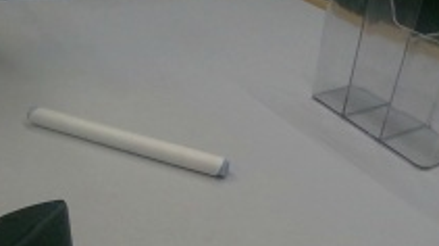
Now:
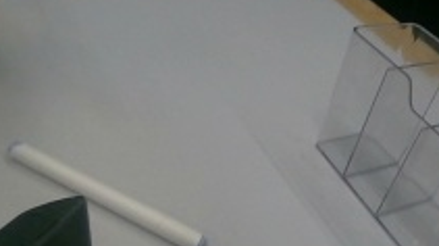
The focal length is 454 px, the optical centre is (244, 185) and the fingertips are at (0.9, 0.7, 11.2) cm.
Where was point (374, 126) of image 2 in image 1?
[360, 77]
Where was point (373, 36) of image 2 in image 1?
out of view
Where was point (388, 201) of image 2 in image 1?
[387, 128]
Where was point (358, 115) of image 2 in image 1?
[345, 70]
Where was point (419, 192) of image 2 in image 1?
[413, 122]
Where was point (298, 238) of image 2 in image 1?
[312, 162]
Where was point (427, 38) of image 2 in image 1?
out of view
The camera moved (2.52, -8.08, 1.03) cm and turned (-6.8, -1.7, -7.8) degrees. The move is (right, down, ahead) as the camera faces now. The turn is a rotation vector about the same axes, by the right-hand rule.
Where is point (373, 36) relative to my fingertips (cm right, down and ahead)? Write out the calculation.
Match in image 1: out of view, so can't triangulate
Estimated depth ≈ 32.0 cm
Right of the camera = (x - centre x) * depth / focal length = (373 - 244) * 32.0 / 454 = 9.1 cm
Down from the camera = (y - centre y) * depth / focal length = (36 - 185) * 32.0 / 454 = -10.5 cm
Offset = (right, down, depth) - fingertips = (9.1, -10.5, 32.0) - (0.9, 0.7, 11.2) = (8.2, -11.2, 20.8) cm
Between the fingers? no
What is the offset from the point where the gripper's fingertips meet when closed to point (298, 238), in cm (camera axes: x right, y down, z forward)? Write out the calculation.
Match in image 1: (312, 162)
Lens distortion: small
Corrected for the turn = (312, 162) rotated by (6.8, 1.7, 7.8) degrees = (333, 118)
Disparity in y = 118 - 238 = -120 px
Pixels from centre = 118 - 185 = -67 px
Depth = (focal length * move down - pixels from centre * move ahead) / disparity = (454 * (-8.08) - (-67) * 1.03) / (-120) = (-3668.32 - (-69.01)) / (-120) = -3599.31 / (-120) = 30.0 cm
Right of the camera = (x - centre x) * depth / focal length = (298 - 244) * 30.0 / 454 = 3.6 cm
Down from the camera = (y - centre y) * depth / focal length = (238 - 185) * 30.0 / 454 = 3.5 cm
Offset = (right, down, depth) - fingertips = (3.6, 3.5, 30.0) - (0.9, 0.7, 11.2) = (2.7, 2.8, 18.8) cm
Between the fingers? no
